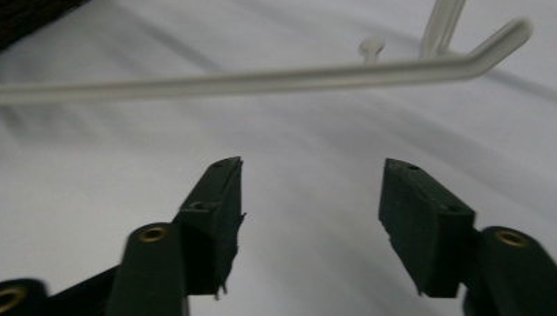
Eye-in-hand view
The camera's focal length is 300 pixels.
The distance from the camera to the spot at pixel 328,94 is 21.4 centimetres.
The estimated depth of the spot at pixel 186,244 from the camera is 7.0 centimetres.
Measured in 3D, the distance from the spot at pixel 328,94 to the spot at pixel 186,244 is 16.8 centimetres.
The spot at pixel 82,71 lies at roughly 26.1 centimetres from the camera.
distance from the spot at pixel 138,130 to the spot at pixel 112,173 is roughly 3.6 centimetres
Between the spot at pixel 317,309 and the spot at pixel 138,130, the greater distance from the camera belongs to the spot at pixel 138,130.
